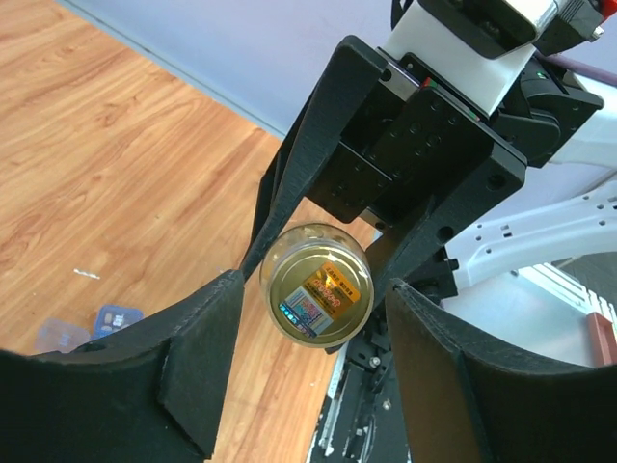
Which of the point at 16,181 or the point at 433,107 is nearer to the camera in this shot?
the point at 433,107

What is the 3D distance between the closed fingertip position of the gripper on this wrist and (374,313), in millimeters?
376

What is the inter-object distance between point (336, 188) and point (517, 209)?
62.3 cm

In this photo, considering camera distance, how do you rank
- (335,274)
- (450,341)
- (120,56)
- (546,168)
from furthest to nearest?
1. (546,168)
2. (120,56)
3. (335,274)
4. (450,341)

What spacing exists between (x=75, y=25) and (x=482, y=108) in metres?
0.693

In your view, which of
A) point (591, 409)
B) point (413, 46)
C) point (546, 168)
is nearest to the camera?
point (591, 409)

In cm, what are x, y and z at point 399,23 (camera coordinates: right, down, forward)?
(3.6, -9.0, 15.9)

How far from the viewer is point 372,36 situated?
23.36 inches

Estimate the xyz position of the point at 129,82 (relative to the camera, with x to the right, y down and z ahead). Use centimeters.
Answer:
(-28.8, -23.8, 58.1)

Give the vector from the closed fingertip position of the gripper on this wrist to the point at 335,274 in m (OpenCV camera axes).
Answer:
(0.008, -0.004, -0.014)

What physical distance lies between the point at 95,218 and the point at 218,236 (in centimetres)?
14.3

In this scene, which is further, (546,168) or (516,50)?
(546,168)

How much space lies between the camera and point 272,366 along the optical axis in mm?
424

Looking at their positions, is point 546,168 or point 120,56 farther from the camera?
point 546,168

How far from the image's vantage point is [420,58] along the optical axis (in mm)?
164

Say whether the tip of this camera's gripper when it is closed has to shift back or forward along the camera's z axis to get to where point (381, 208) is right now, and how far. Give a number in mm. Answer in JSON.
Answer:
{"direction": "forward", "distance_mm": 74}

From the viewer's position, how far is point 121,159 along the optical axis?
495mm

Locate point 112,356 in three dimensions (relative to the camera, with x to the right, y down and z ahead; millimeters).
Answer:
(-34, 21, 63)

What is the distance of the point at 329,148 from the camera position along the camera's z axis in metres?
0.168

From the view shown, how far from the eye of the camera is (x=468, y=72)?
161 millimetres

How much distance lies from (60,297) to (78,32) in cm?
46.4

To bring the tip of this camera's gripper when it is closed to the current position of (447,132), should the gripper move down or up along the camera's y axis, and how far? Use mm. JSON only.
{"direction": "up", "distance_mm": 65}

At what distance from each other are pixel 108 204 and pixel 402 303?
1.436ft

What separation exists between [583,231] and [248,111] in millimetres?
577

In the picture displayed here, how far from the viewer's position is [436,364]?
0.082 metres

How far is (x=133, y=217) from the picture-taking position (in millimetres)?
455

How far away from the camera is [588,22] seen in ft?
0.405
